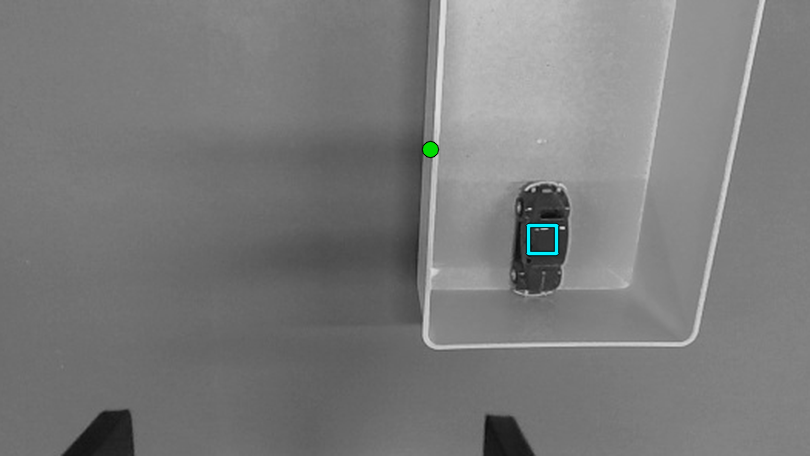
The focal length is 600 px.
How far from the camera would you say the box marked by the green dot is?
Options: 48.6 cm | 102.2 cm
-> 48.6 cm
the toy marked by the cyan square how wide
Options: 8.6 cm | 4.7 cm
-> 4.7 cm
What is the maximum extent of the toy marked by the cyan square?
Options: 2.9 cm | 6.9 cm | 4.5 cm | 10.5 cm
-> 10.5 cm
